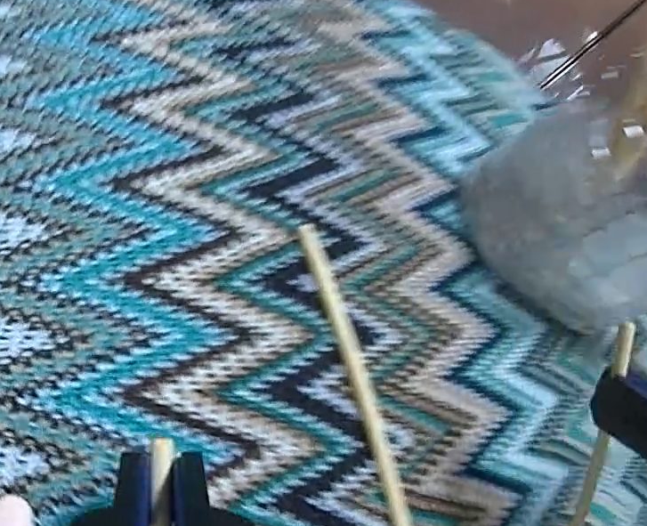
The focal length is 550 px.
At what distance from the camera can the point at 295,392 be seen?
0.197 m

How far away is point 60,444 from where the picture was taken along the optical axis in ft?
0.476

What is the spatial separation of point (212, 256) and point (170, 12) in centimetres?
13.5

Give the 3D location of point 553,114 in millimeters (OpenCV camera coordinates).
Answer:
(118, -74, 251)

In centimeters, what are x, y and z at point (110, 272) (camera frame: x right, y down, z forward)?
(-7.2, 0.3, 17.7)

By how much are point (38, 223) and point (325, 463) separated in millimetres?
135

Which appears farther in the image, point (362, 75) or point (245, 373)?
point (362, 75)

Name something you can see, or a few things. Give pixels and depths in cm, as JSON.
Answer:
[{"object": "zigzag-knit cloth", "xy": [11, 224], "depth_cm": 16.4}]

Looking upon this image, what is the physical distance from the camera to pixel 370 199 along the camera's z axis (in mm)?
262

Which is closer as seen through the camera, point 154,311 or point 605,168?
point 154,311

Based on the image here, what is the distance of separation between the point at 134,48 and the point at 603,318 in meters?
0.297

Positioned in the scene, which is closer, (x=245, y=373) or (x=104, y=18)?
(x=245, y=373)

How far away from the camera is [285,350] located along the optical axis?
0.664 feet

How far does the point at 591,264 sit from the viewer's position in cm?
26.7

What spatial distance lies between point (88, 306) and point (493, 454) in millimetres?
195

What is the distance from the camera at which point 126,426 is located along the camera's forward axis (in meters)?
0.159

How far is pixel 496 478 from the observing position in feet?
0.787

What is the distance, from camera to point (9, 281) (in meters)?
0.156
